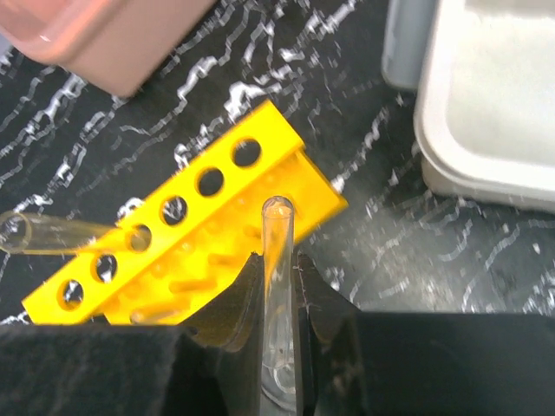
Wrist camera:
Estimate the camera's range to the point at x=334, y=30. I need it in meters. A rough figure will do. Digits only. 0.35
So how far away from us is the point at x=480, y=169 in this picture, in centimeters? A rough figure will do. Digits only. 17
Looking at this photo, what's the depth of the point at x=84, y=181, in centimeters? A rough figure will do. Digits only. 38
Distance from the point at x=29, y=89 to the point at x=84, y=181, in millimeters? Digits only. 132
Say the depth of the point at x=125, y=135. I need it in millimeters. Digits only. 381
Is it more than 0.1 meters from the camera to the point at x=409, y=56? yes
